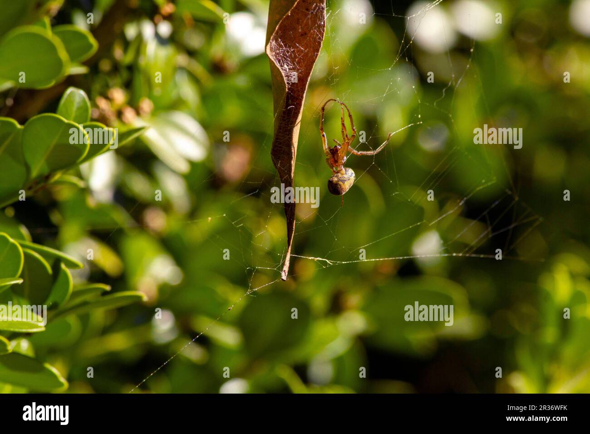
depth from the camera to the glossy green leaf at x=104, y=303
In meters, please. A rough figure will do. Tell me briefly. It's 0.15 m away.
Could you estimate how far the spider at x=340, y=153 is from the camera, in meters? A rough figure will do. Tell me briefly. The camera is 0.18 m from the spider at x=340, y=153.
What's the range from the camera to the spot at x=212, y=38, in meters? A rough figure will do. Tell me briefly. The depth is 0.21 m.
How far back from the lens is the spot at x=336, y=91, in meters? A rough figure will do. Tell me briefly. It's roughly 0.22 m from the lens.
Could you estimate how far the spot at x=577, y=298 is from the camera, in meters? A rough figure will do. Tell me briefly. It's about 0.24 m away.
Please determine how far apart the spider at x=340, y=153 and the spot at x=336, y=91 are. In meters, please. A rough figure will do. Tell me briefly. Roughly 0.05 m.
